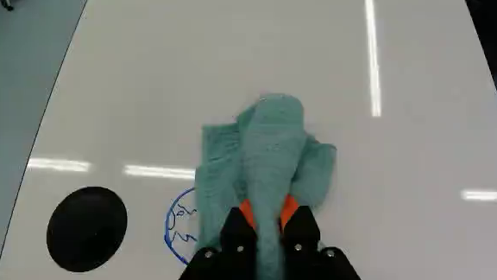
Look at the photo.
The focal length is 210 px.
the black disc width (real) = 90 millimeters.
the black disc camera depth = 217 millimeters.
